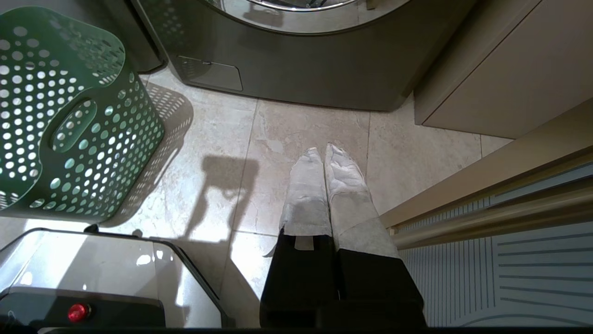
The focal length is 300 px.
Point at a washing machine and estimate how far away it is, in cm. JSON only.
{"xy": [340, 54], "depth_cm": 63.3}
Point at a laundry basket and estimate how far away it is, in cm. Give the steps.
Pixel: (87, 173)
Edge pixels: (82, 22), (82, 221)
Size in pixels = 221 - 22 = 199 px
Real size: about 39.9 cm
Depth = focal length * real size / size in pixels = 300 * 39.9 / 199 = 60.2 cm
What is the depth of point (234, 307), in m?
0.699
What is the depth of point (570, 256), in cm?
24.5
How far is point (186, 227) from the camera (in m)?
0.755
